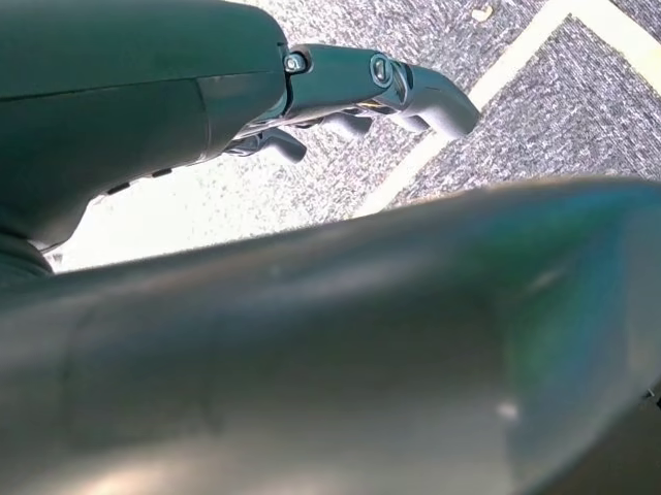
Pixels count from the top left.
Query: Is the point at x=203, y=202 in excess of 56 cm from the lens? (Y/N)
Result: Y
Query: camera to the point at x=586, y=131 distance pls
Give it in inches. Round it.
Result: 22 in
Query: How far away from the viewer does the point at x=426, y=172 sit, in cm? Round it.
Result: 71 cm
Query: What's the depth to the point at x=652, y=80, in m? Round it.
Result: 0.50 m
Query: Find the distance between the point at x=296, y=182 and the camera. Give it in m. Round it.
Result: 0.89 m
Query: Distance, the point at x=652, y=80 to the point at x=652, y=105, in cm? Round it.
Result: 3 cm
